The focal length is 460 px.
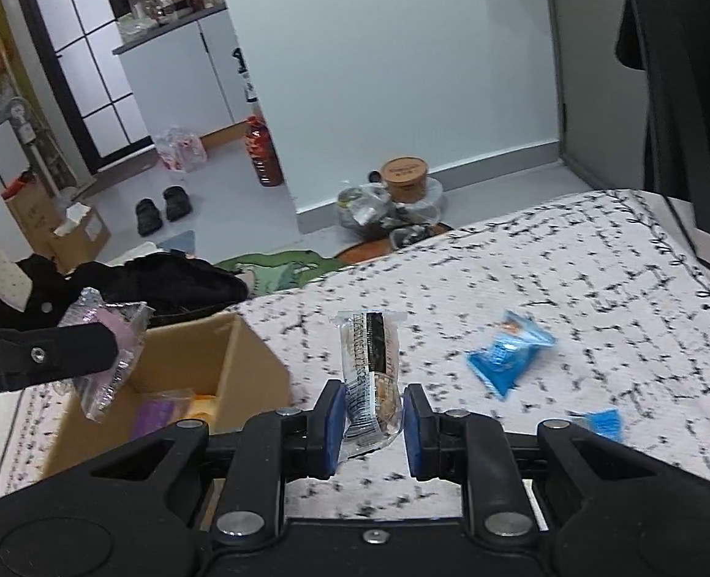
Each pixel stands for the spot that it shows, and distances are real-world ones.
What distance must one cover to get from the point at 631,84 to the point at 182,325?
46.12 inches

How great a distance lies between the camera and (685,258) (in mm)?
325

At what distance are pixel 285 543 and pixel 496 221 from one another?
0.463 metres

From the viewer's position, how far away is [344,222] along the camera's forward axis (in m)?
1.339

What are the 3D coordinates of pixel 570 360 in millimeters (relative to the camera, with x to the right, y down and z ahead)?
(161, 55, 315)

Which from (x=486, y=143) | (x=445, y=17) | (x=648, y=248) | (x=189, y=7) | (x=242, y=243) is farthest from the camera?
(x=189, y=7)

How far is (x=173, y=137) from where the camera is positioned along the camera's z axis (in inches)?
86.54

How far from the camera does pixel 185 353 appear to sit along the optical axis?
353mm

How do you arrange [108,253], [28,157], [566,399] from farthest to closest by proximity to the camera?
[28,157]
[108,253]
[566,399]

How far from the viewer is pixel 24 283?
94.8 cm

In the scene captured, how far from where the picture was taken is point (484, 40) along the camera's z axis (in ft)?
3.947

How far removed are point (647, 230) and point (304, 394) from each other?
35.3 cm

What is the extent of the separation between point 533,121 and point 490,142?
16.9 cm

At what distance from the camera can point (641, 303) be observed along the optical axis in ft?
1.092

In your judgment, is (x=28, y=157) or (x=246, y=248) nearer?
(x=246, y=248)

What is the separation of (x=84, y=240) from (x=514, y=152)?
1.754 meters

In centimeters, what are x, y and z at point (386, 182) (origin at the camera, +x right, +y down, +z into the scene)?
(9.2, -30.8, 131.1)

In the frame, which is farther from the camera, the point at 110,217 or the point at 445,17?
the point at 110,217

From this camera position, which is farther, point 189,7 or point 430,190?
point 189,7

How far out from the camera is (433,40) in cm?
119.5

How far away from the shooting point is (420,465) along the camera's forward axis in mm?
91

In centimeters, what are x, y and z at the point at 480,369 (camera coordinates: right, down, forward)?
(9.5, 6.1, 33.6)

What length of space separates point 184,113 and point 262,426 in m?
2.629
